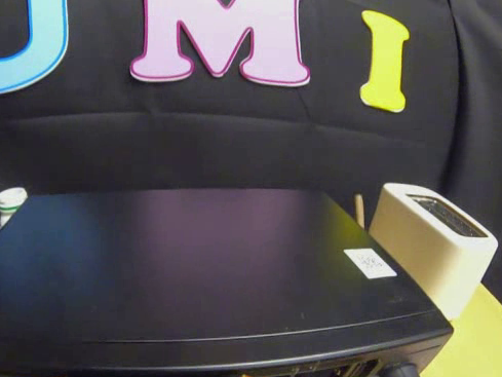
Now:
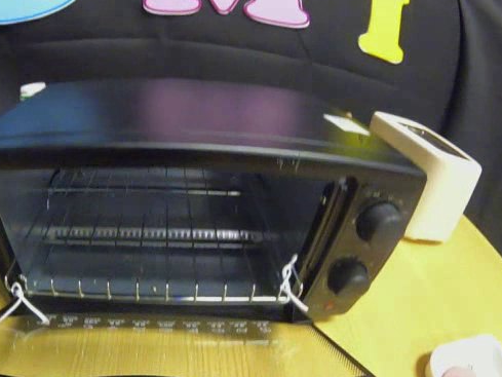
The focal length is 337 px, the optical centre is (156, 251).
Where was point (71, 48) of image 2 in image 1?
[55, 125]
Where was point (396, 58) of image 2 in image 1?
[399, 105]
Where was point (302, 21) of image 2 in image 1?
[301, 77]
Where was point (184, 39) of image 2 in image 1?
[176, 110]
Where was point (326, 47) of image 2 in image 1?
[327, 105]
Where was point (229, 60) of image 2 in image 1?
[225, 130]
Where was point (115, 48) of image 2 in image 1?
[102, 125]
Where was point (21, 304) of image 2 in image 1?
out of view
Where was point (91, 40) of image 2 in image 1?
[76, 116]
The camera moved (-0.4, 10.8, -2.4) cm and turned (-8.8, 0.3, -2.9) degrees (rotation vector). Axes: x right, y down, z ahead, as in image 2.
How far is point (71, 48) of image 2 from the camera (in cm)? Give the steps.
In image 1: (55, 125)
Lens distortion: too large to triangulate
Estimated depth ≈ 55.7 cm
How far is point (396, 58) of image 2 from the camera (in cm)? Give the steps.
In image 1: (399, 105)
Lens distortion: too large to triangulate
Estimated depth ≈ 55.6 cm
